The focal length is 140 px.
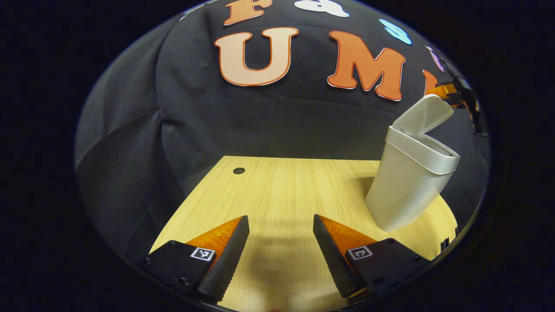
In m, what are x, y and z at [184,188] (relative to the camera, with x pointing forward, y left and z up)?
(0.539, 0.438, -0.160)

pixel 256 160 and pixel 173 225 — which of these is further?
pixel 256 160

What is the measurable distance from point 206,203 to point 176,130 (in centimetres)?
34.2

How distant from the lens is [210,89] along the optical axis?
412 mm

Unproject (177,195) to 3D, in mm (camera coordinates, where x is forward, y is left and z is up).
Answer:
(509, 466, -195)

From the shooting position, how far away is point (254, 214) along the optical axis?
13.50 inches

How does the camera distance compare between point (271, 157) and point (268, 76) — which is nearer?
point (268, 76)

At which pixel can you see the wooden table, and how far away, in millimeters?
[277, 182], 471 millimeters

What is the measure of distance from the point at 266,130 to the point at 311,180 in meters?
0.27

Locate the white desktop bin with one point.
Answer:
(409, 177)

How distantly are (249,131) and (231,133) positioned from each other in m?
0.08

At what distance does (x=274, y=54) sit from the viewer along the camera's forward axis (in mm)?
333

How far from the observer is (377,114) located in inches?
17.61

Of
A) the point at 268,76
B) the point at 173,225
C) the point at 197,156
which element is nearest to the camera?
the point at 173,225

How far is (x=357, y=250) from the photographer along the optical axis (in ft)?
0.20

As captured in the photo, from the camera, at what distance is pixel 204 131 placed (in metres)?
0.52

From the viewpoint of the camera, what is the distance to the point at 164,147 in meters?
0.42

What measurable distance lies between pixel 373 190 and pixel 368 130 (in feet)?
1.02

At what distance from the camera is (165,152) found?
0.43m
